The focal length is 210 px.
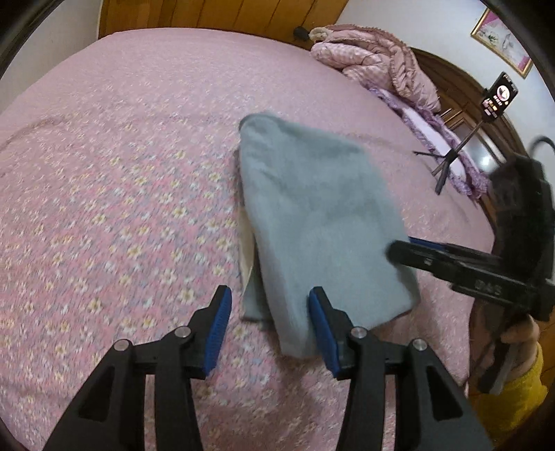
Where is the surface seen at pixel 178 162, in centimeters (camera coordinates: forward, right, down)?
(21.6, -10.2, -8.5)

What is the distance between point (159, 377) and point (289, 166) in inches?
7.62

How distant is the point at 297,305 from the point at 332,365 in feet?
0.205

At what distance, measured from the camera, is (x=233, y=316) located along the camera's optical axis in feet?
0.534

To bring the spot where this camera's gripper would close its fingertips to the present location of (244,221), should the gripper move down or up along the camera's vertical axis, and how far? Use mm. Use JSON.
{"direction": "up", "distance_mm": 51}

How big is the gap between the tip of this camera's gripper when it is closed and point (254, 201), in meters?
0.074

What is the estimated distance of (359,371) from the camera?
0.185ft

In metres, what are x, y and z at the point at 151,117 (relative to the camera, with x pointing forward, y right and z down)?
(0.238, -0.169, -0.174)

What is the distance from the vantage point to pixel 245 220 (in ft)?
0.674

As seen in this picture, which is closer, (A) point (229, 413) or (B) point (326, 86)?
(A) point (229, 413)

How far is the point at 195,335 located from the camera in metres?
0.077

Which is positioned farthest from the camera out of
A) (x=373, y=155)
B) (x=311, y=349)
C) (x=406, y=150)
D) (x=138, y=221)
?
(x=406, y=150)

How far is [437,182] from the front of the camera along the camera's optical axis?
0.501 m

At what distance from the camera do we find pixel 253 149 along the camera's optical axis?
0.190 m

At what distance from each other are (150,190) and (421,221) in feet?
1.522

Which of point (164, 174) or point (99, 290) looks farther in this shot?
point (164, 174)

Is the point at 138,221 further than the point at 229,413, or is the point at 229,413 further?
the point at 138,221

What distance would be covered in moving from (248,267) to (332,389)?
14.0 centimetres

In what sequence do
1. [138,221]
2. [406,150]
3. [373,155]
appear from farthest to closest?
[406,150]
[373,155]
[138,221]

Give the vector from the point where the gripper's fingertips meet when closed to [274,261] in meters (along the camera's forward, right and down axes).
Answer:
(0.014, 0.004, -0.019)

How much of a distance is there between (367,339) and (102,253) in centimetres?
19.9

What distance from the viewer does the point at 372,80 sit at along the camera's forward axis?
82.0 centimetres

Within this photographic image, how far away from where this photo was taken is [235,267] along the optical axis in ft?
0.601

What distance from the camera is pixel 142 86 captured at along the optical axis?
0.273 m

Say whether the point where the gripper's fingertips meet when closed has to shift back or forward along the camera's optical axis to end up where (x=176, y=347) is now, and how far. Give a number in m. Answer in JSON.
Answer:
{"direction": "back", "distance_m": 0.063}

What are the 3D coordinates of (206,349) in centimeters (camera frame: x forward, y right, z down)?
(7.3, -2.4, 4.3)

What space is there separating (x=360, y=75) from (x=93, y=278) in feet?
4.355
